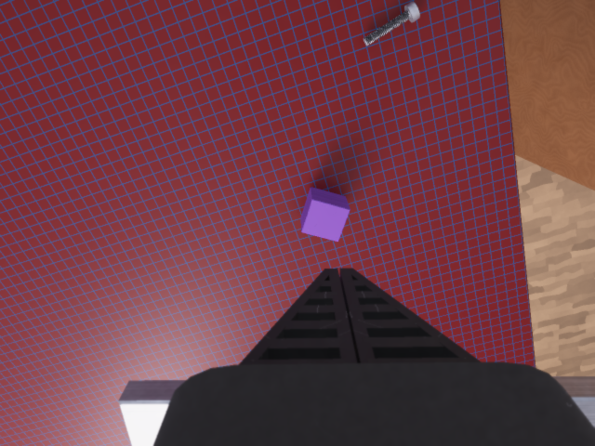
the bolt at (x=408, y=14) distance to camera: 250 mm.
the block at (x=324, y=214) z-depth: 283 mm.
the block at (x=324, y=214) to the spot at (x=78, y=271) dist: 222 mm.
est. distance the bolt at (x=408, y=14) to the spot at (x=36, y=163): 291 mm.
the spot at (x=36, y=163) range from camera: 296 mm.
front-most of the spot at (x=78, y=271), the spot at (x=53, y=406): The spot at (x=78, y=271).
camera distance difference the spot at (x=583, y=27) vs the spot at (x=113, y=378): 290 mm.
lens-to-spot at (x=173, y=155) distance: 294 mm.
